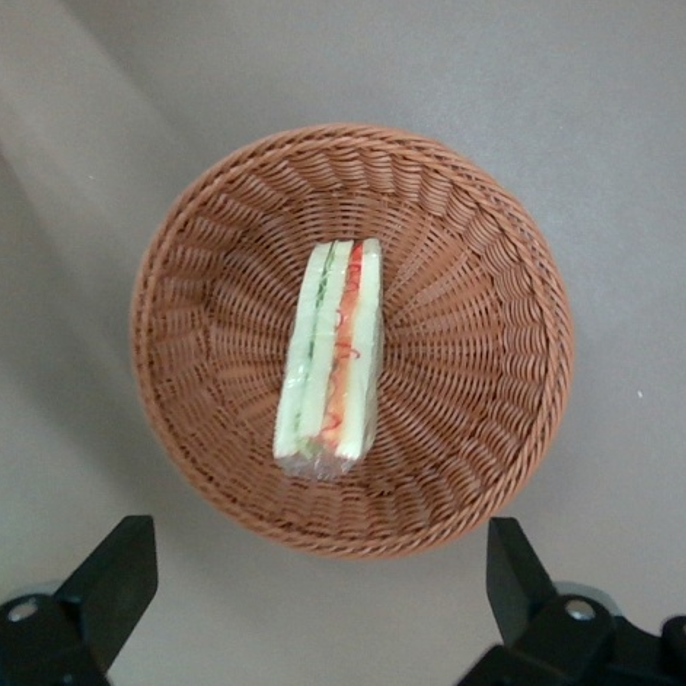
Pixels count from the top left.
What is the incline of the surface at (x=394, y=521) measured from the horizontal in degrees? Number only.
59
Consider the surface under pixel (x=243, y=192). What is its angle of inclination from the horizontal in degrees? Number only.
60
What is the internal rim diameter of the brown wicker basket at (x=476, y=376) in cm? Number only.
27
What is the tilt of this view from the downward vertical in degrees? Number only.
16
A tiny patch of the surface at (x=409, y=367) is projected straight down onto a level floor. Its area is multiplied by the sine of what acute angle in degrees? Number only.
87
